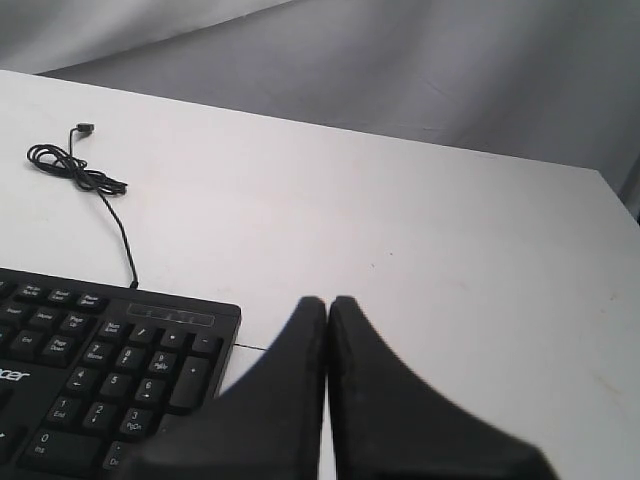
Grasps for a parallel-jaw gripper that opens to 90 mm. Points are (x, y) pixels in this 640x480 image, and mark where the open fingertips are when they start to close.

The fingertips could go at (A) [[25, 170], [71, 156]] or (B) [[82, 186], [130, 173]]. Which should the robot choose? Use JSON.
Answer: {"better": "A", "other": "slips"}

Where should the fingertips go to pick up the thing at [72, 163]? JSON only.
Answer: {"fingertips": [[67, 189], [117, 175]]}

